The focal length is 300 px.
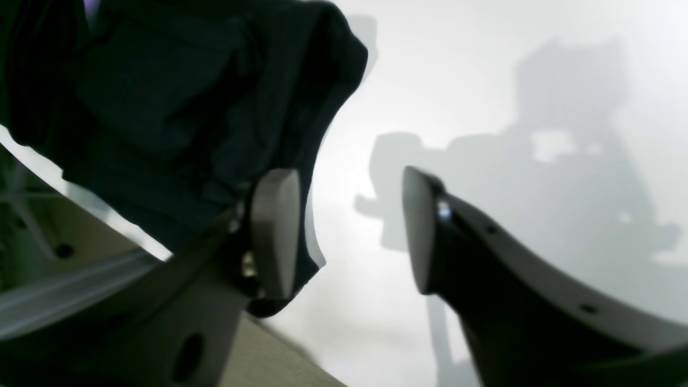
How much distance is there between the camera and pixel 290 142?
0.22 metres

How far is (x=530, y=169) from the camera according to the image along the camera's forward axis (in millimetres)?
183

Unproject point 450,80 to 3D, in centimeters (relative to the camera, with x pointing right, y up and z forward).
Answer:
(6.7, 7.1, 18.8)

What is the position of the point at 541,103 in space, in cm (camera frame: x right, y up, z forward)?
(11.8, 5.4, 17.7)

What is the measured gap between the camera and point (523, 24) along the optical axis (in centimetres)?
17.4

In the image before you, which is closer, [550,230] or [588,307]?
[588,307]

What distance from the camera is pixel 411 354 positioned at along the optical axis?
218 mm

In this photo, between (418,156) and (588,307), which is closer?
(588,307)

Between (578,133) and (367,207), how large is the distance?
0.441 feet

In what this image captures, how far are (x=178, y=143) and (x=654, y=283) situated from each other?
1.082ft

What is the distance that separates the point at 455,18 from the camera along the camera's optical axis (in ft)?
0.60

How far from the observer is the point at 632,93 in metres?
0.17

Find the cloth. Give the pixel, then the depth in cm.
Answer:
(177, 99), 22.5 cm

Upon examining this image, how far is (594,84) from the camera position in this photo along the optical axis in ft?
0.55

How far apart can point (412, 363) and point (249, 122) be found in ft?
0.70

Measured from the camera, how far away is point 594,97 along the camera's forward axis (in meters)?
0.17

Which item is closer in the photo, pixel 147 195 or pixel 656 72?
pixel 656 72

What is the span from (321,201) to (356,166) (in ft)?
0.12
